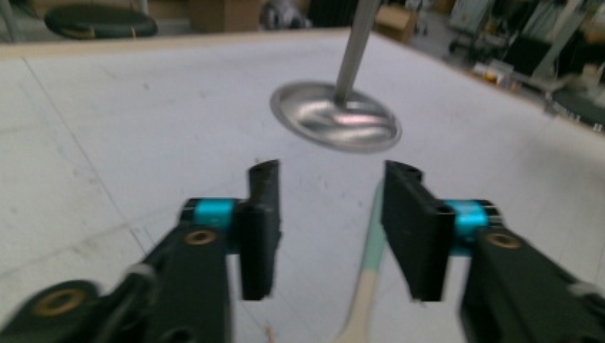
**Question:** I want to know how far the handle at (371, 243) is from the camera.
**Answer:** 8.1 inches.

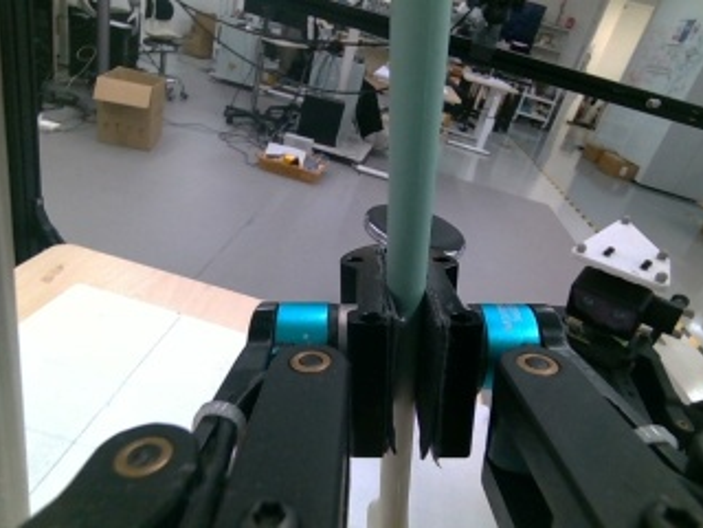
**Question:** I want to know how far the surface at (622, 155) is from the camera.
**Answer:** 219.6 inches.

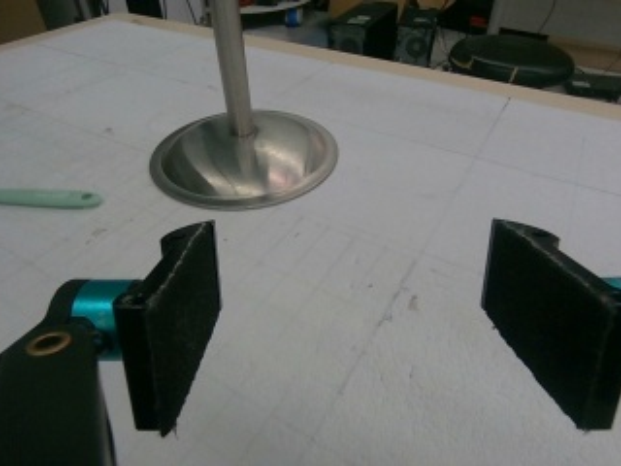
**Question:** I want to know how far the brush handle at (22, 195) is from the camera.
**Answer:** 11.4 inches.

